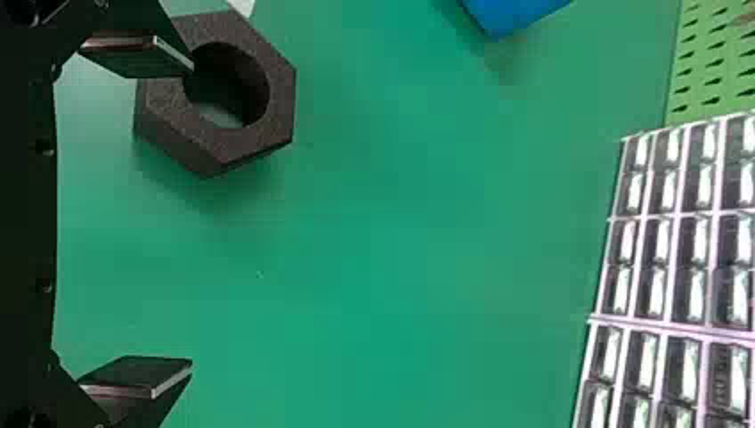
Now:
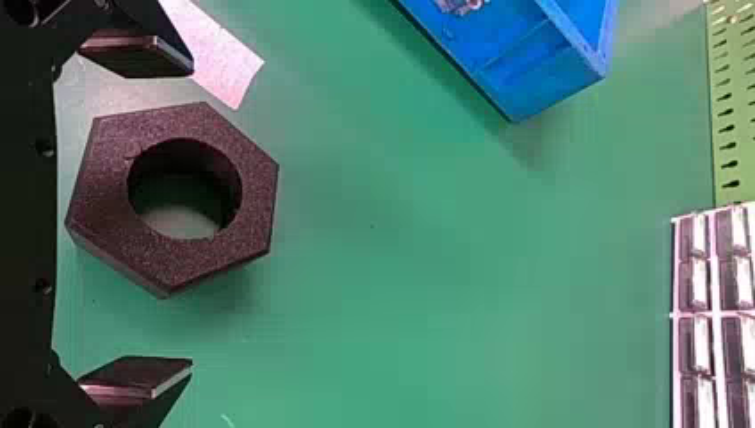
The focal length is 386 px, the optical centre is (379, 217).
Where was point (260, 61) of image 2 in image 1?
out of view
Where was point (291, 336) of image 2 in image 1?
[302, 215]
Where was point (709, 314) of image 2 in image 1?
[638, 217]
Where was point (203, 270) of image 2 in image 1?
[244, 151]
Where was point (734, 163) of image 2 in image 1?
[686, 88]
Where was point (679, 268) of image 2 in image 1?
[621, 180]
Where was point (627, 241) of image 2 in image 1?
[581, 155]
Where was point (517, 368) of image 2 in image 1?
[479, 252]
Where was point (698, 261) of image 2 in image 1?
[638, 174]
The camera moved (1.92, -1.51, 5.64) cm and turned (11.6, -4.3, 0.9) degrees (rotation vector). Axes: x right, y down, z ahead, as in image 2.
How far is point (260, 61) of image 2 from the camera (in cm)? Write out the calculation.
In image 1: out of view, so can't triangulate
Depth by eye ≈ 27.7 cm
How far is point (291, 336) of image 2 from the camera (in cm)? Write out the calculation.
In image 1: (302, 215)
Lens distortion: small
Without the rotation = (302, 215) rotated by (-11.6, 4.3, -0.9) degrees = (331, 295)
Disparity in y = 295 - 336 = -41 px
Pixels from centre = 295 - 217 = 78 px
Depth = (focal length · move down - pixels from centre · move ahead) / disparity = (386 · (-1.51) - 78 · 5.64) / (-41) = (-582.86 - 439.92) / (-41) = -1022.78 / (-41) = 24.9 cm
